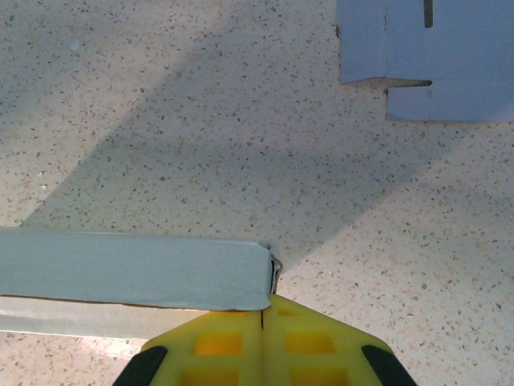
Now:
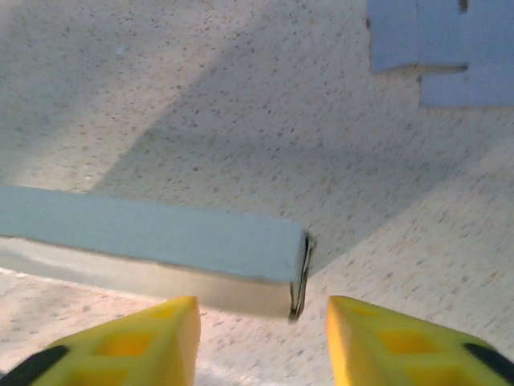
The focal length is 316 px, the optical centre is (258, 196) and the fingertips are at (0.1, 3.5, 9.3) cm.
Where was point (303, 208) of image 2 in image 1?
[274, 220]
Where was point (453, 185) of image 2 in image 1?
[416, 196]
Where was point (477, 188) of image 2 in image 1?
[438, 199]
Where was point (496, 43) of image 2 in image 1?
[457, 60]
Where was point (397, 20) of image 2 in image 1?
[366, 31]
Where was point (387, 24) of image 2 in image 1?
[356, 34]
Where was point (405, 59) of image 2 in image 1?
[373, 72]
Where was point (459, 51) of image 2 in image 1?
[424, 67]
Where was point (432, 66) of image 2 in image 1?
[398, 79]
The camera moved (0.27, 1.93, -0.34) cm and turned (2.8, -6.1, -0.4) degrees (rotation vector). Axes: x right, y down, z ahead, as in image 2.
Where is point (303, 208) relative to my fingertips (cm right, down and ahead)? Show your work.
Same point in image 1: (274, 220)
Lens distortion: small
Corrected for the turn = (274, 220) rotated by (-2.8, 6.1, 0.4) degrees = (308, 236)
Disparity in y = 236 − 208 = 28 px
Pixels from centre = 236 − 196 = 40 px
Depth = (focal length × move down − pixels from centre × move ahead) ÷ disparity = (316 × 1.93 − 40 × (-0.34)) ÷ 28 = (609.88 − (-13.6)) ÷ 28 = 623.48 ÷ 28 = 22.3 cm
Right of the camera = (x − centre x) × depth ÷ focal length = (303 − 258) × 22.3 ÷ 316 = 3.2 cm
Down from the camera = (y − centre y) × depth ÷ focal length = (208 − 196) × 22.3 ÷ 316 = 0.8 cm
From the fingertips = (right, down, depth) − fingertips = (3.2, 0.8, 22.3) − (0.1, 3.5, 9.3) = (3.1, -2.7, 13.0) cm
Between the fingers? no
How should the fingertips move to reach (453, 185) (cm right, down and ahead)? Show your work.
Same point in image 1: (416, 196)
Lens distortion: small
Corrected for the turn = (416, 196) rotated by (-2.8, 6.1, 0.4) degrees = (461, 213)
Disparity in y = 213 − 185 = 28 px
Pixels from centre = 213 − 196 = 17 px
Depth = (focal length × move down − pixels from centre × move ahead) ÷ disparity = (316 × 1.93 − 17 × (-0.34)) ÷ 28 = (609.88 − (-5.78)) ÷ 28 = 615.66 ÷ 28 = 22.0 cm
Right of the camera ≈ 13.8 cm
Down from the camera ≈ -0.8 cm
From the fingertips = (right, down, depth) − fingertips = (13.8, -0.8, 22.0) − (0.1, 3.5, 9.3) = (13.7, -4.3, 12.7) cm
Between the fingers? no
